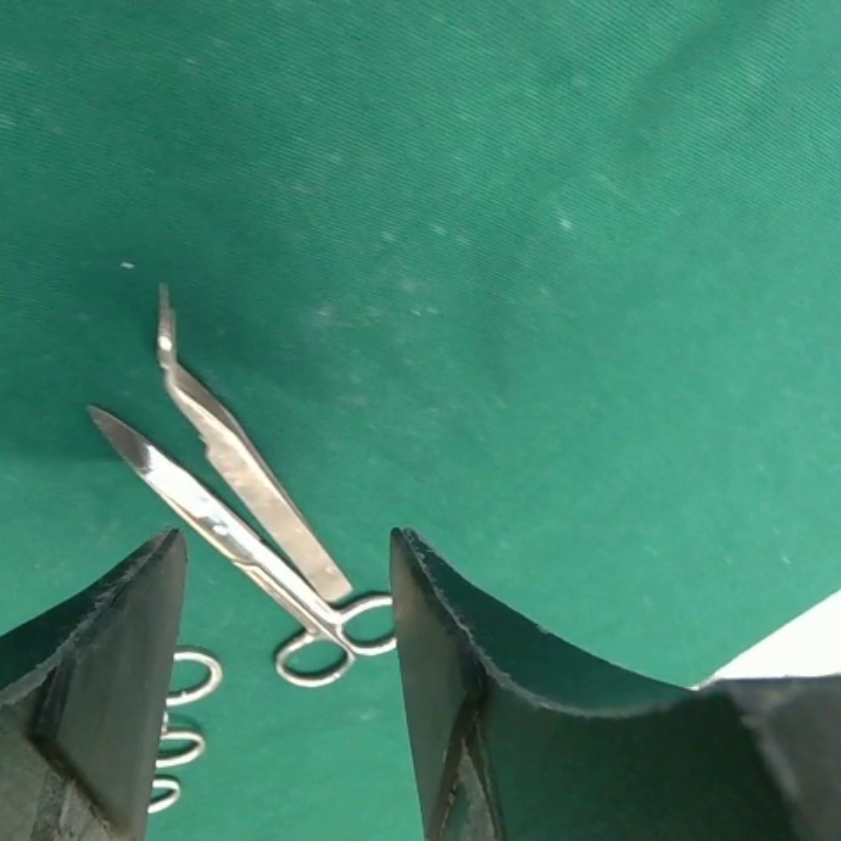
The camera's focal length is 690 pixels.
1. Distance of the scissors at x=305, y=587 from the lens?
That's 20.7 cm.
